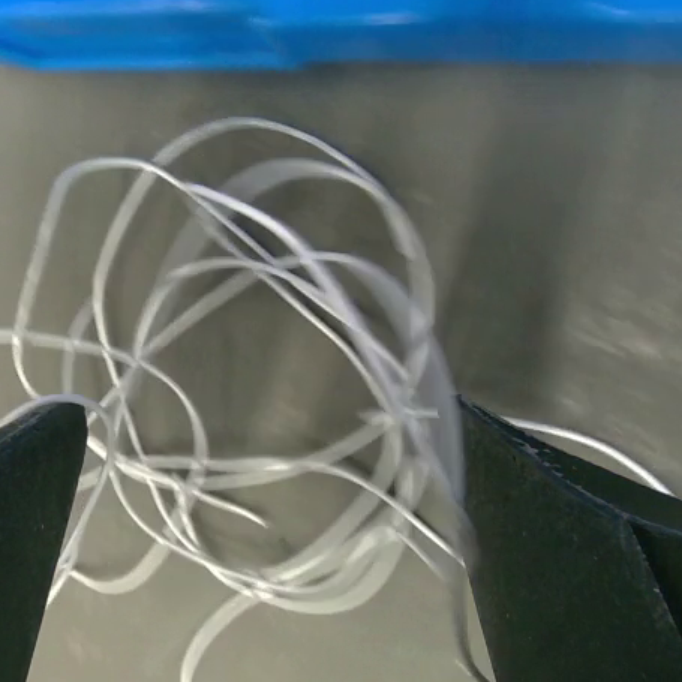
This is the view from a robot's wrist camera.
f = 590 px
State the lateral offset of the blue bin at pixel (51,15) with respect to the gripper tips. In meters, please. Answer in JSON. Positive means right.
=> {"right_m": -0.040}
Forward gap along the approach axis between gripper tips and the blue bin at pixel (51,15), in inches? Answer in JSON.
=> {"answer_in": 1.5}
